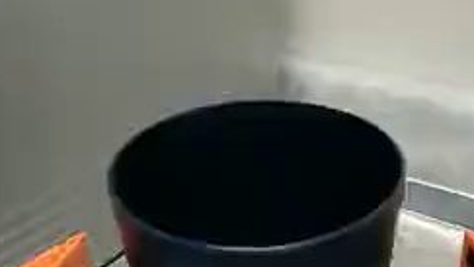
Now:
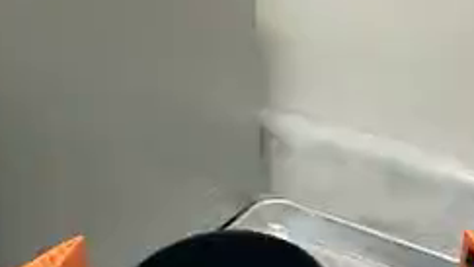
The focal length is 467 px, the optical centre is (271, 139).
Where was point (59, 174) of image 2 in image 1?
[65, 70]
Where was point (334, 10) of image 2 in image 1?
out of view
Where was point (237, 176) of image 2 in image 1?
hidden
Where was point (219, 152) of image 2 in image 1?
[237, 85]
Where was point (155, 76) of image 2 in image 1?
out of view
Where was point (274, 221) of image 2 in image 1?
hidden
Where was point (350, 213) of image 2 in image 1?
hidden
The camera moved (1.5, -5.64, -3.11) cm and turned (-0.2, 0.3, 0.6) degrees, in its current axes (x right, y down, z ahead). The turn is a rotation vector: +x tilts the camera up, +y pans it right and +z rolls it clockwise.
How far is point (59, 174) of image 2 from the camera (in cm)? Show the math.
Same point in image 1: (65, 70)
Lens distortion: small
Without the rotation = (65, 70) rotated by (0.2, -0.3, -0.6) degrees = (61, 70)
Disparity in y = 70 - 174 = -104 px
Pixels from centre = 70 - 139 = -69 px
Depth = (focal length × move down - pixels from centre × move ahead) / disparity = (467 × (-5.64) - (-69) × (-3.11)) / (-104) = (-2633.88 - 214.59) / (-104) = -2848.47 / (-104) = 27.4 cm
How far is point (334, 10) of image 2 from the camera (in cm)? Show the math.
Same point in image 1: out of view, so can't triangulate
Estimated depth ≈ 42.6 cm
